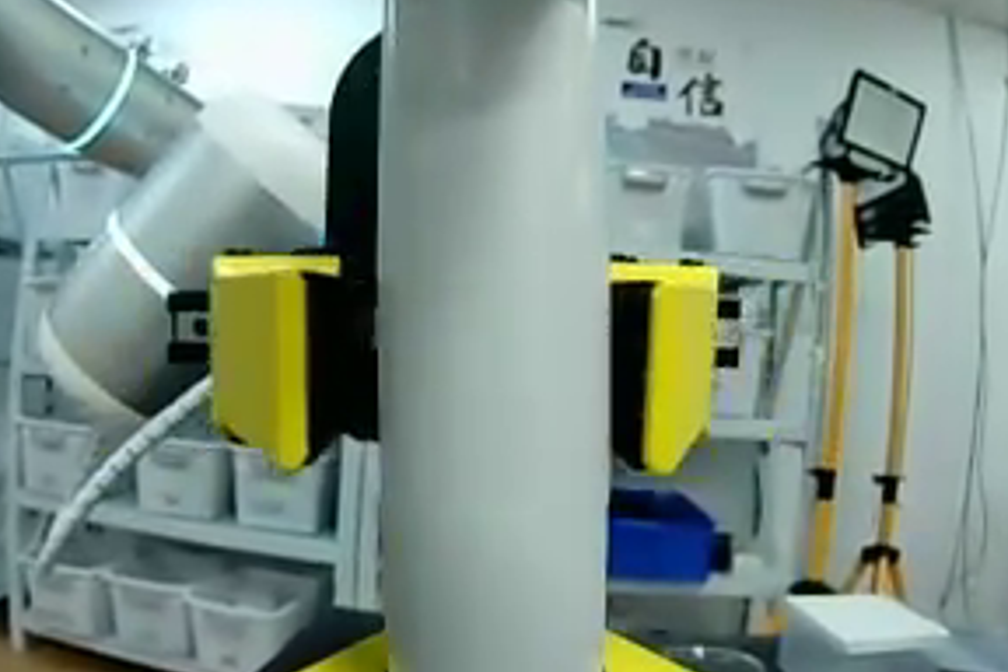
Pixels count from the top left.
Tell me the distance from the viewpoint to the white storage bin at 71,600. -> 189.2 centimeters
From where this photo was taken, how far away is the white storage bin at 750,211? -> 183.8 centimeters
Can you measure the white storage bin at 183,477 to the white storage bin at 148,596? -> 36.2 centimeters
